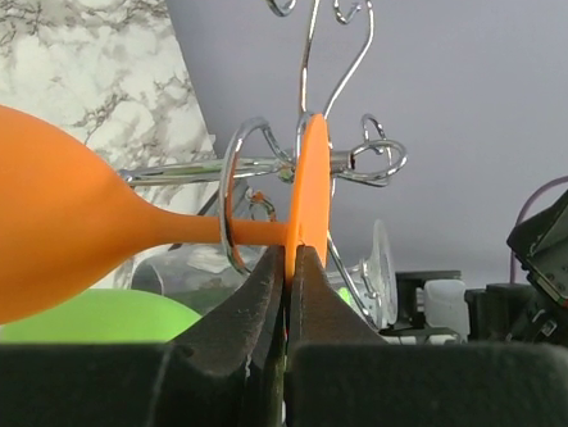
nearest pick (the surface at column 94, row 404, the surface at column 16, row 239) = The surface at column 94, row 404
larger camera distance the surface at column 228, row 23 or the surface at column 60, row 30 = The surface at column 228, row 23
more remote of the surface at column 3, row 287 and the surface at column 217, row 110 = The surface at column 217, row 110
